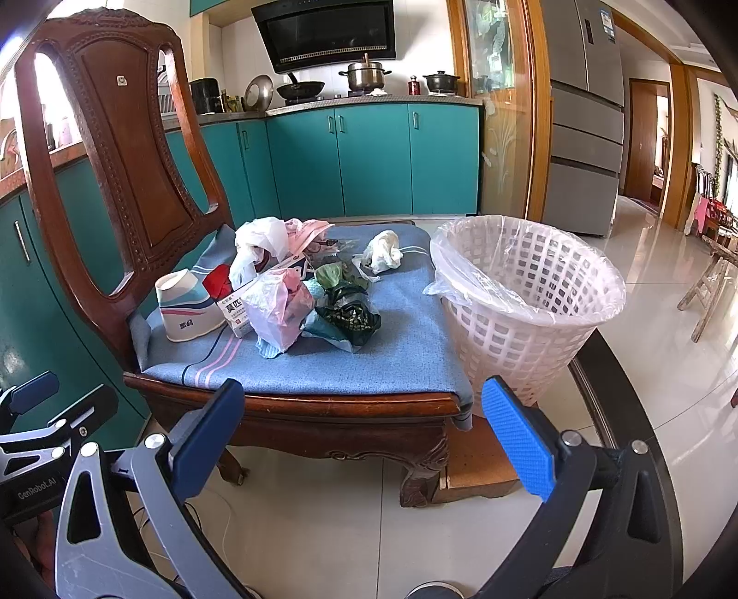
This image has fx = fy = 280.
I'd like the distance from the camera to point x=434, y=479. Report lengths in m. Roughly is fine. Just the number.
0.38

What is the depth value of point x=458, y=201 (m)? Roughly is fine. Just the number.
1.65

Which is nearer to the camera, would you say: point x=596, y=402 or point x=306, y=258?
point x=306, y=258

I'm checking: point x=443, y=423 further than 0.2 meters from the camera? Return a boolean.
True

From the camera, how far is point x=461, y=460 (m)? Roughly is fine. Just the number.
0.37

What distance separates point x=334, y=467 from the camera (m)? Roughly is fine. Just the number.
0.57

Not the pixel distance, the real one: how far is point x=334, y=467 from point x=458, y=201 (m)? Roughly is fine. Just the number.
1.62

